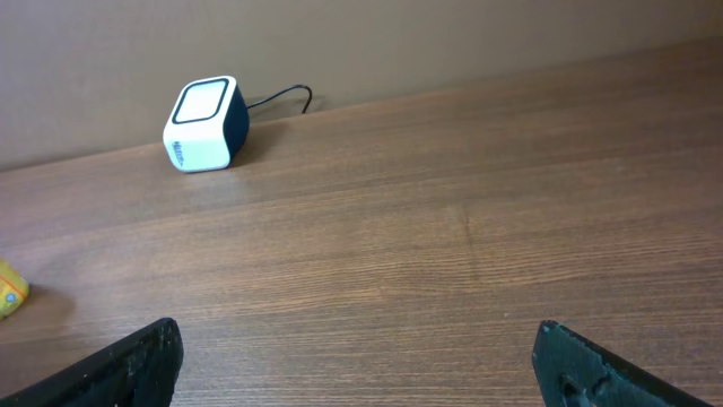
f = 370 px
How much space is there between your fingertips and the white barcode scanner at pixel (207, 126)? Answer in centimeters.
44.0 cm

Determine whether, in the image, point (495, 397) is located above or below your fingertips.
below

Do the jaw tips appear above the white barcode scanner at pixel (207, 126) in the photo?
no

